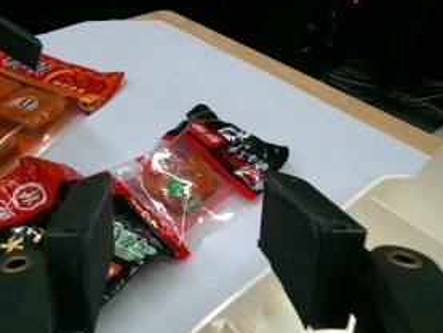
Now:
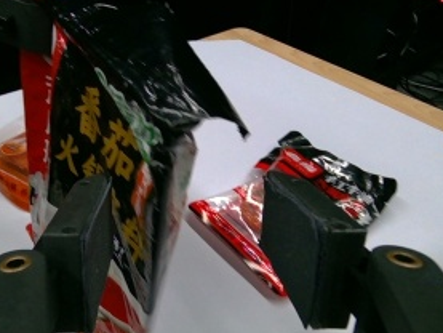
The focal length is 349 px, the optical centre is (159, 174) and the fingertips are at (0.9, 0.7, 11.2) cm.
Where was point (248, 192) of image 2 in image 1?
[152, 162]
